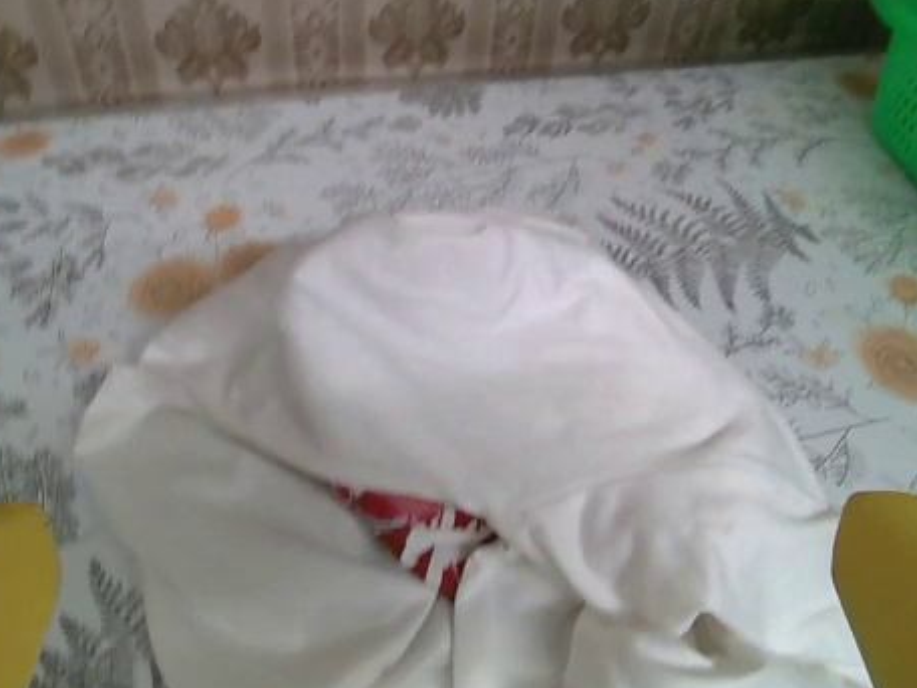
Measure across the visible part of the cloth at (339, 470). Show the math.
Actual size ≈ 28.5 cm
Endpoints: (83, 470), (811, 470)
Size in pixels = 811 - 83 = 728 px
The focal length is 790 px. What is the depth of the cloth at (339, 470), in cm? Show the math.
Depth = focal length * actual size / size in pixels = 790 * 28.5 / 728 = 30.9 cm
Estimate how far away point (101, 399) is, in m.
0.325
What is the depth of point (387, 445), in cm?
28.1
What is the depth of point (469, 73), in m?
0.578
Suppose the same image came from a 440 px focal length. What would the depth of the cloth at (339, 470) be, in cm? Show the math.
Depth = focal length * actual size / size in pixels = 440 * 28.5 / 728 = 17.2 cm
